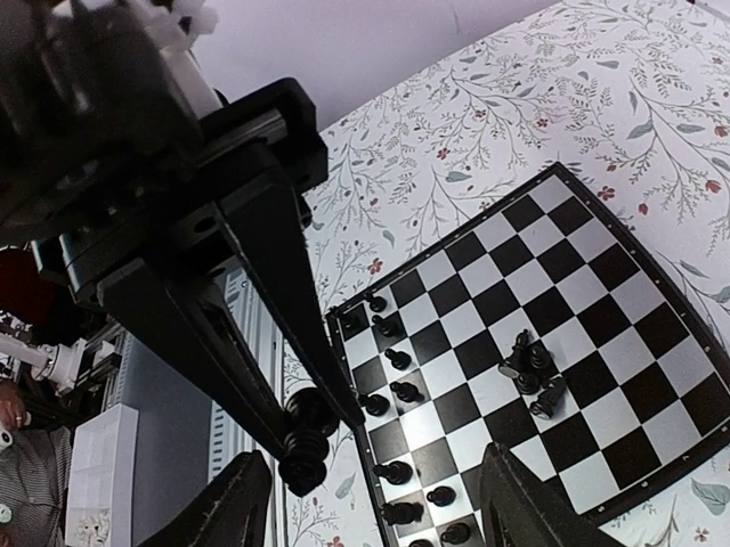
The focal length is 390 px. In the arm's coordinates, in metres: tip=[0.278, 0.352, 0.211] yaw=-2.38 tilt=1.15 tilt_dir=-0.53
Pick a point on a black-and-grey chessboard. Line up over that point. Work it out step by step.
Black-and-grey chessboard: at (545, 264)
Spot straight below the gripper: (523, 485)
Gap right in the image ≈ 0.053 m
Gap up in the image ≈ 0.160 m
Image right, in the arm's axes = (cos(yaw), sin(yaw)) = (cos(-2.38), sin(-2.38)) = (-0.724, -0.690)
Image up, in the arm's axes = (-sin(yaw), cos(yaw)) = (0.690, -0.724)
Move = gap right * image right + gap up * image up = 0.053 * (-0.724, -0.690) + 0.160 * (0.690, -0.724) = (0.072, -0.152) m
Target = tip + move = (0.278, 0.352) + (0.072, -0.152) = (0.350, 0.200) m
Distance to move = sqrt(0.072^2 + (-0.152)^2) = 0.168 m
Lined up to begin with (within 0.02 m)? 0.168 >= 0.02, so no
